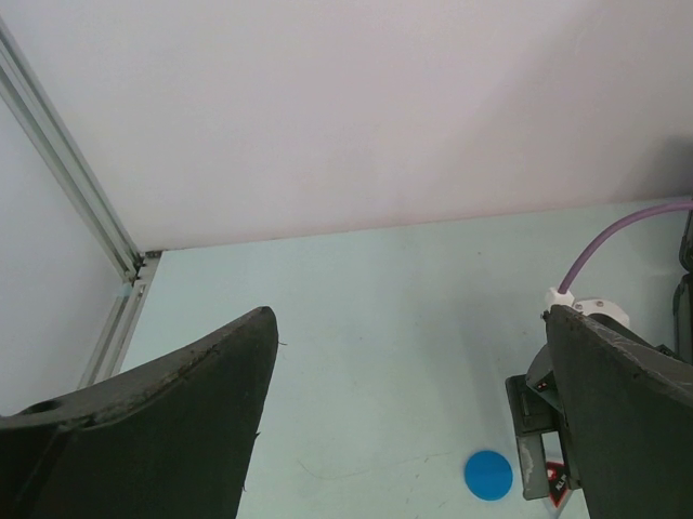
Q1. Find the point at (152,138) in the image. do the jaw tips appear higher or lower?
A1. Lower

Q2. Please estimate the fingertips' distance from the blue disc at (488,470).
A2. Approx. 401 millimetres

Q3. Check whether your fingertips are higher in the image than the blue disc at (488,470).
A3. Yes

